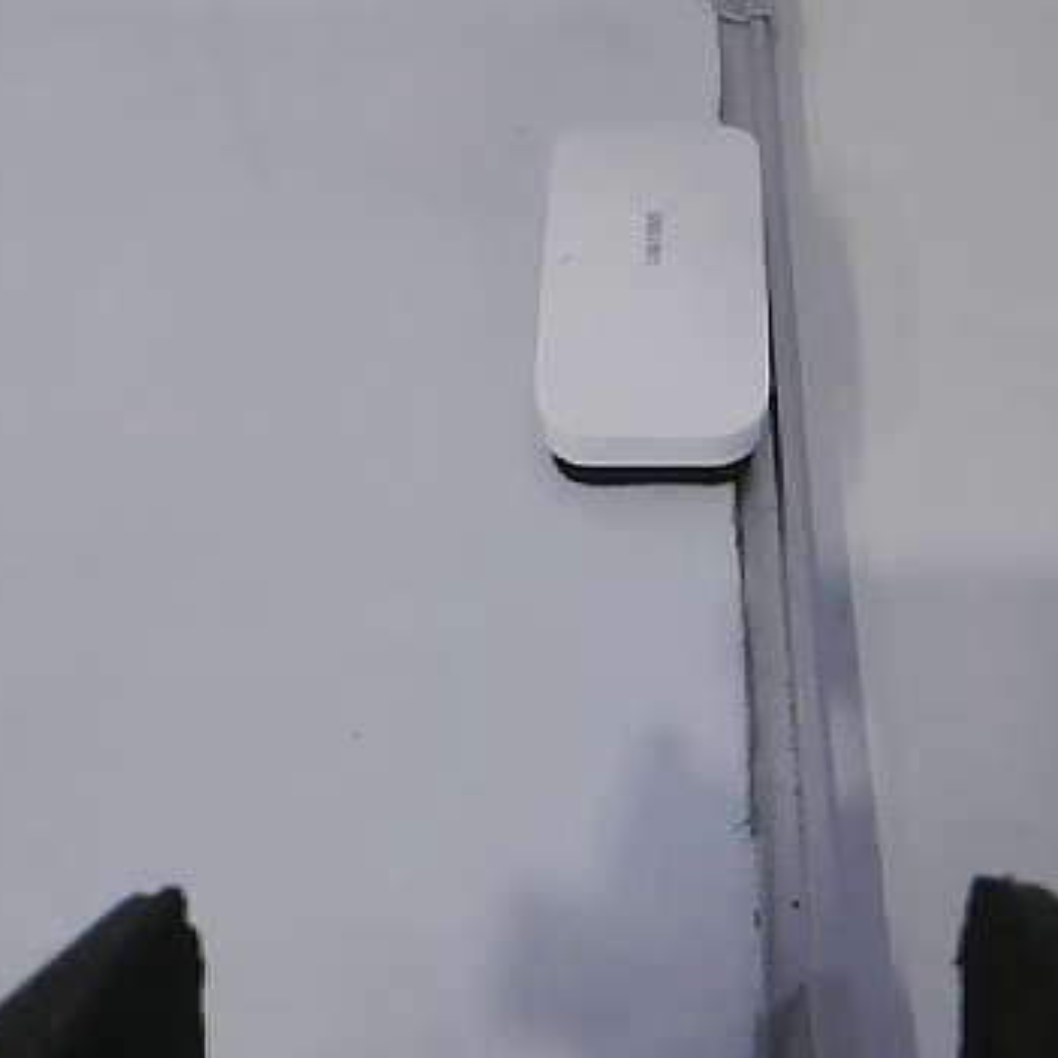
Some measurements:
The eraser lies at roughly forty centimetres from the camera.
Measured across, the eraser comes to six centimetres.
